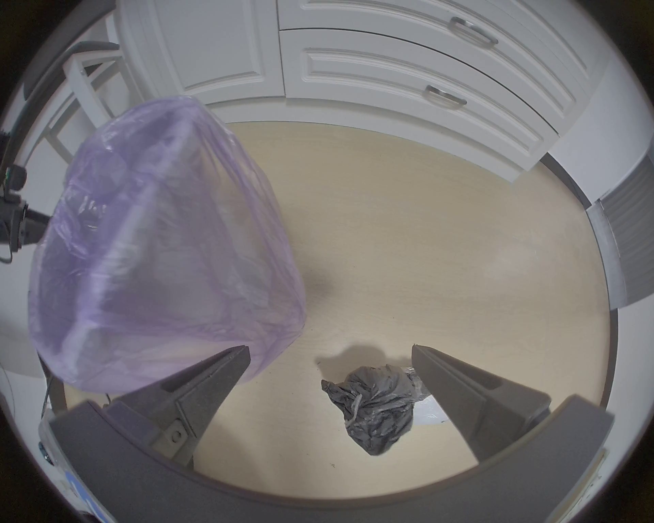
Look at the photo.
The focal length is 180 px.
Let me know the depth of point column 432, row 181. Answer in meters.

0.378 m, roughly.

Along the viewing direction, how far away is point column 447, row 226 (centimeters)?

Somewhere near 33.5 cm.

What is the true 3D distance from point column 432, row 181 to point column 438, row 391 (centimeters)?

Estimated: 46.1 cm.

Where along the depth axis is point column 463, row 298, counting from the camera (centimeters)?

Point column 463, row 298 sits about 28.3 cm away.

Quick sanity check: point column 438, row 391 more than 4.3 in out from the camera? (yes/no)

no

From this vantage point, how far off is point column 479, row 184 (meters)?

Looks like 0.396 m.

